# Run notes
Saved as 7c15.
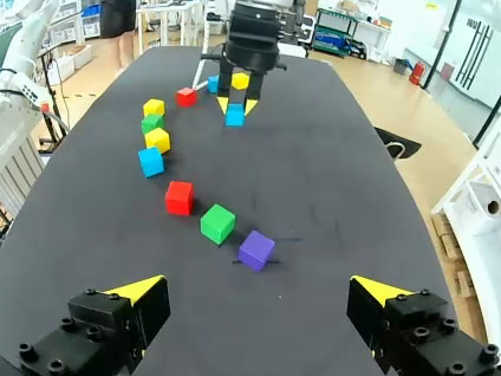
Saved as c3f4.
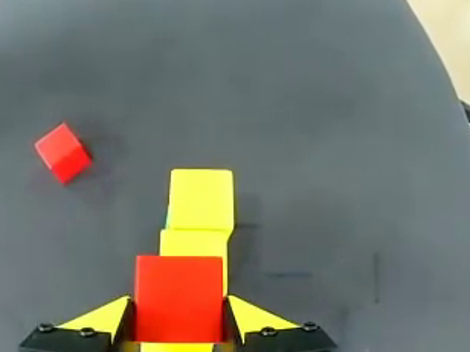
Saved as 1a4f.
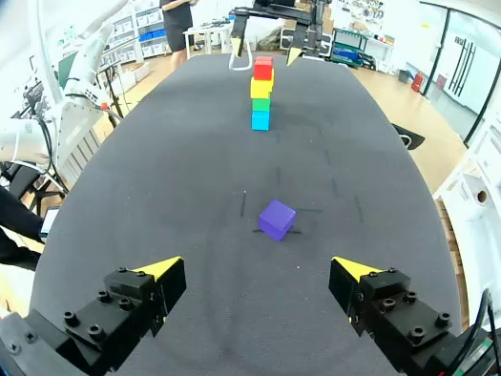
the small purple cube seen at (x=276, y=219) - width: 0.03 m
